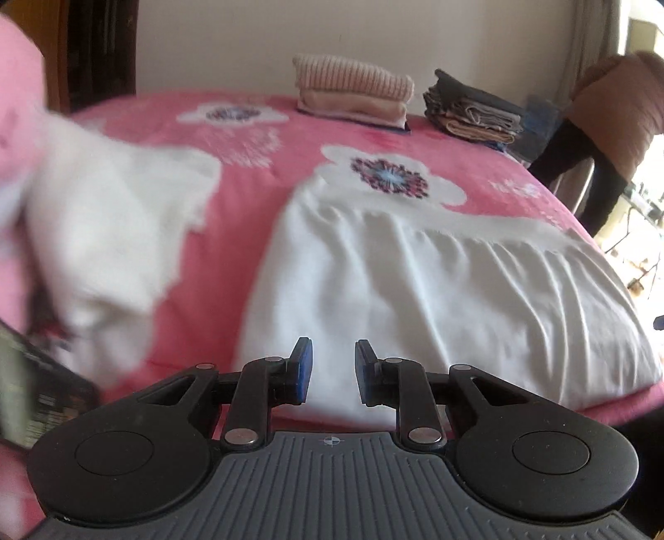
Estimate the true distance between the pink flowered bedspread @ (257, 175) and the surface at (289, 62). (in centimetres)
133.2

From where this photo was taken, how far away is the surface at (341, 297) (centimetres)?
22.9

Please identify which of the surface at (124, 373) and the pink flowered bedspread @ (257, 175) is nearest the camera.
surface at (124, 373)

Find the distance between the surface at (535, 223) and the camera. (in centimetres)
37.8

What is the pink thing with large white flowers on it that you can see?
It is a bedspread covering a bed.

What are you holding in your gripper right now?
Nothing

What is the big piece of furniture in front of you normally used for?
Sleeping or resting

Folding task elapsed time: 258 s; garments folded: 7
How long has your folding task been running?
258 s

